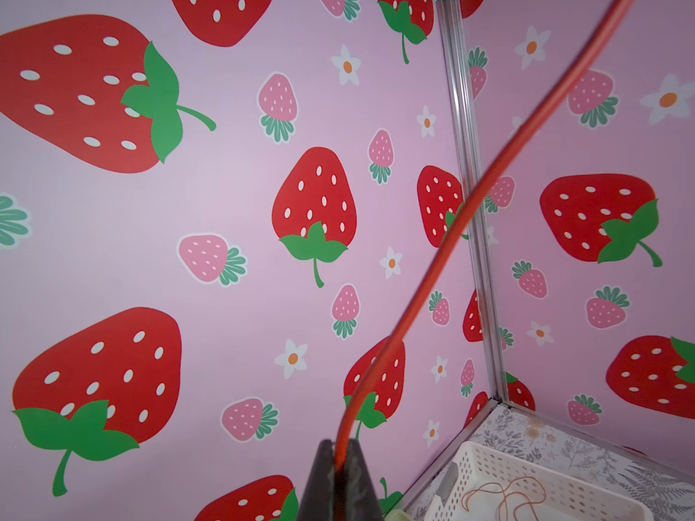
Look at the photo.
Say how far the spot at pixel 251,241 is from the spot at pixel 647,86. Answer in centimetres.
Roughly 65.4 cm.

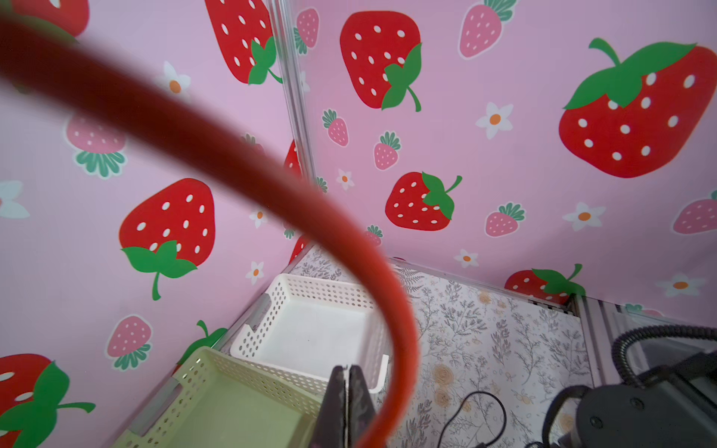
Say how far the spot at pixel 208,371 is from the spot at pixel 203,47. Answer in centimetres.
Roughly 58.0 cm.

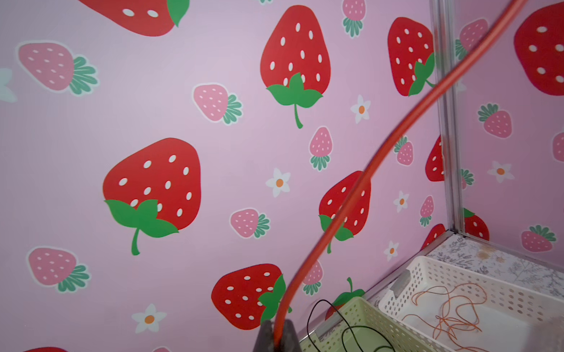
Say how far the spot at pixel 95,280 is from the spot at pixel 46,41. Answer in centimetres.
Roughly 37.8 cm.

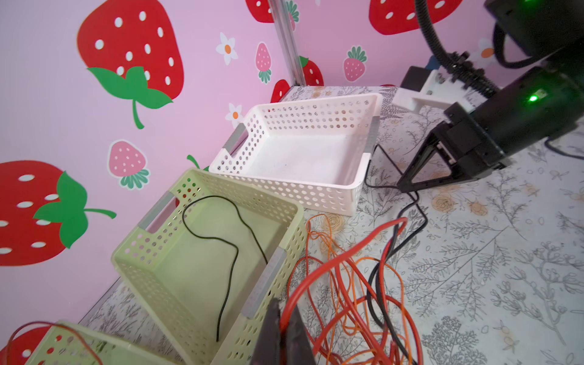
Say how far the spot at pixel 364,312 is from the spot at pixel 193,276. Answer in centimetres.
Roughly 28.8 cm.

